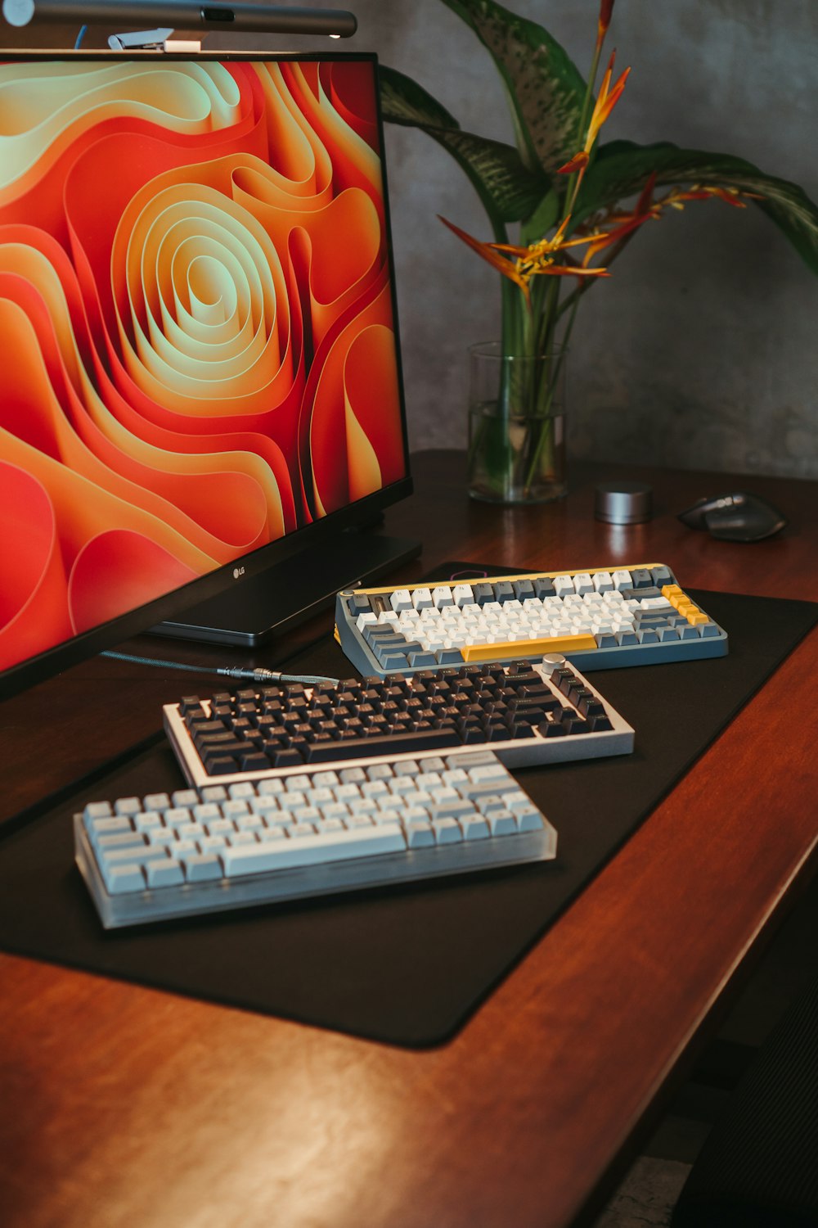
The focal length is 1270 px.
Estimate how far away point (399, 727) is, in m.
0.85
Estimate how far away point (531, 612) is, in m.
1.04
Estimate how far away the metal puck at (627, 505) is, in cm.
141.7
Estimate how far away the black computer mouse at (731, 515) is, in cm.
135.4
